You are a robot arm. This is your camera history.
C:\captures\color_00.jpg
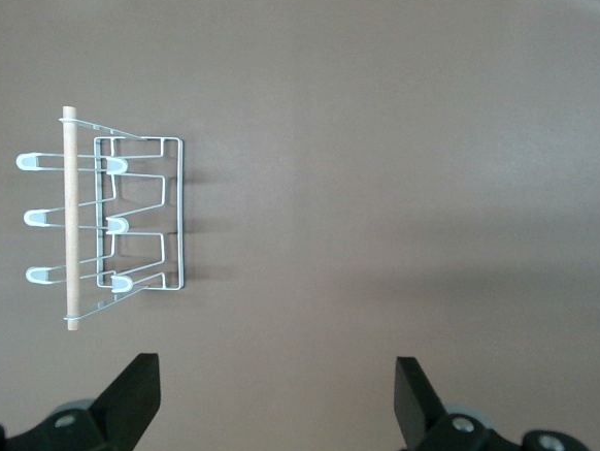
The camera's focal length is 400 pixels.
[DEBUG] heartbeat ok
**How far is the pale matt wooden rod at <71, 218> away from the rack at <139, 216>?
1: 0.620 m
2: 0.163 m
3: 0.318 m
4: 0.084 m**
2

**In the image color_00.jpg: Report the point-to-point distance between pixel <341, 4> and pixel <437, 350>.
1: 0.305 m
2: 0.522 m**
2

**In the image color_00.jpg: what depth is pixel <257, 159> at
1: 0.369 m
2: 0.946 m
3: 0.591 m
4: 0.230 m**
3

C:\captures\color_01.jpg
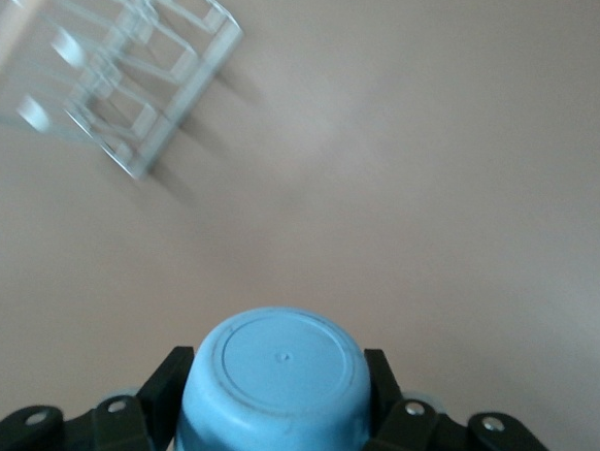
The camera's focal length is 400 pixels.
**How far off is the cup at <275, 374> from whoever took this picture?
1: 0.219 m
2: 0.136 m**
2

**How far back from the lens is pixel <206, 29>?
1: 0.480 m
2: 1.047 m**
1

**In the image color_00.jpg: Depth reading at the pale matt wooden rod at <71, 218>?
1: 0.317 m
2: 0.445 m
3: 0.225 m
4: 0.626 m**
2

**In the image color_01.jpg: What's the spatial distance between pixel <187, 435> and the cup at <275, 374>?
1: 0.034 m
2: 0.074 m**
1

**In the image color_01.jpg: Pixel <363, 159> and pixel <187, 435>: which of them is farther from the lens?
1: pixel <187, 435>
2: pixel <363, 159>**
2

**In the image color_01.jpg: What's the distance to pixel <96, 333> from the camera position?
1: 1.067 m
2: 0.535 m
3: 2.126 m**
2

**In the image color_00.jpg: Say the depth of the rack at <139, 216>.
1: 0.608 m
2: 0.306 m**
1

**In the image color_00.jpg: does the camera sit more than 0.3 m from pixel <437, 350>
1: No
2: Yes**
2

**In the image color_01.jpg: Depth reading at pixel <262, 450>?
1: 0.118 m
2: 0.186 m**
1

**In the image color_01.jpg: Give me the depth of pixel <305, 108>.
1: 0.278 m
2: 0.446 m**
2

